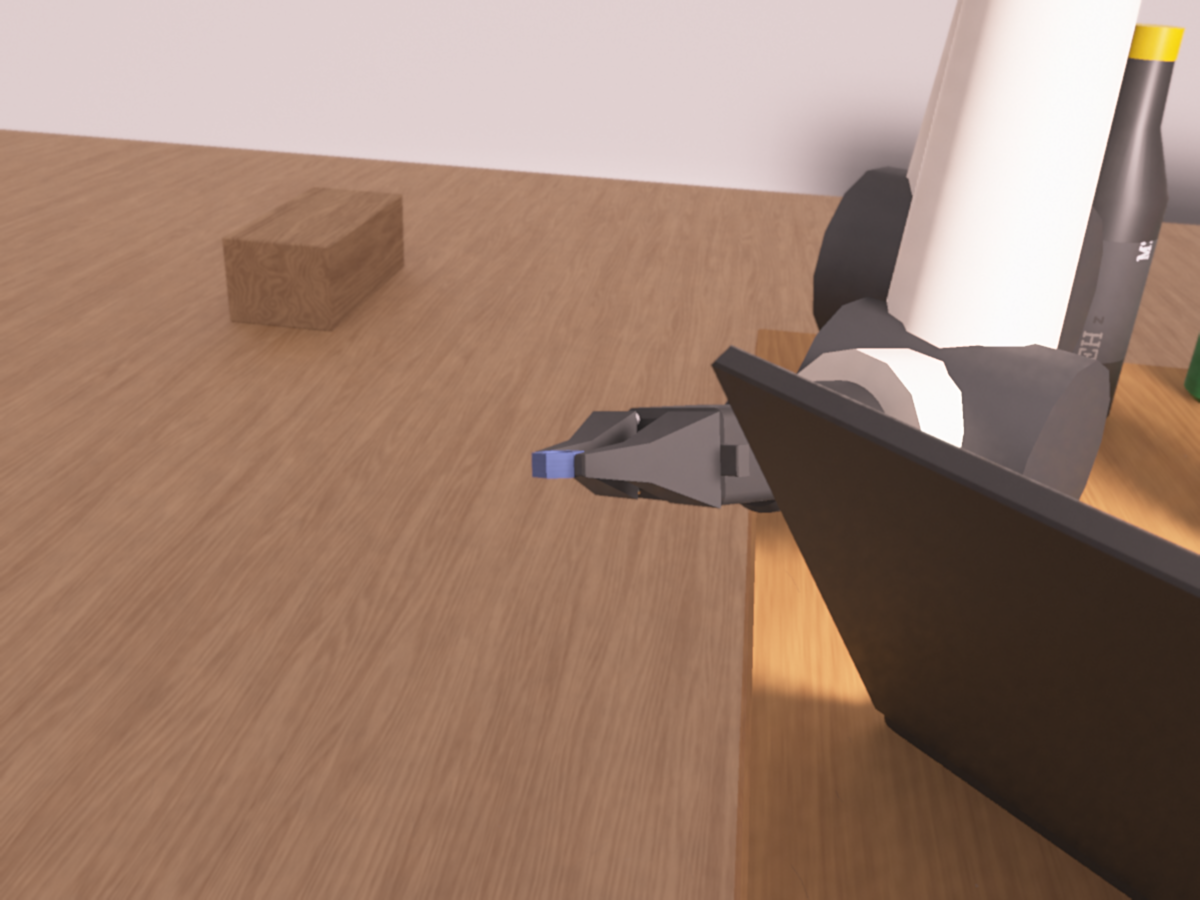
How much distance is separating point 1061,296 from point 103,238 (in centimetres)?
384.2

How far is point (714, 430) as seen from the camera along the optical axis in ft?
1.238

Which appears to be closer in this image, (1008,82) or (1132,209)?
(1008,82)

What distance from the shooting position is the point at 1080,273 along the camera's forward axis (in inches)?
21.97

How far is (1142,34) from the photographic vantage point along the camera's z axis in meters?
0.607

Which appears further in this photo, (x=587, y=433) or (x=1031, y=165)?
(x=1031, y=165)

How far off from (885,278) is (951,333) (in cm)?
8.1

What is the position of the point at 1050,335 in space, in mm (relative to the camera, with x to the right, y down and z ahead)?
(202, -51, 491)

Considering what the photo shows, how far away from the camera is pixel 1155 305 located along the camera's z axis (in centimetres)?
367.7

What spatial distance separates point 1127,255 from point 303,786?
122.5cm

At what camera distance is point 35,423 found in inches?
95.49

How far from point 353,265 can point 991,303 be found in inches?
112.13

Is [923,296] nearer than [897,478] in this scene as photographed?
No

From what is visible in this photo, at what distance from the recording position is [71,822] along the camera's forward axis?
1389mm

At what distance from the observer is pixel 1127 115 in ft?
2.044

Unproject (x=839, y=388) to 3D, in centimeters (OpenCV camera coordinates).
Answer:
(9.9, -2.5, 45.0)

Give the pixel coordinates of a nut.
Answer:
(553, 464)

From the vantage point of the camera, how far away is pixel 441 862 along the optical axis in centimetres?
136.1
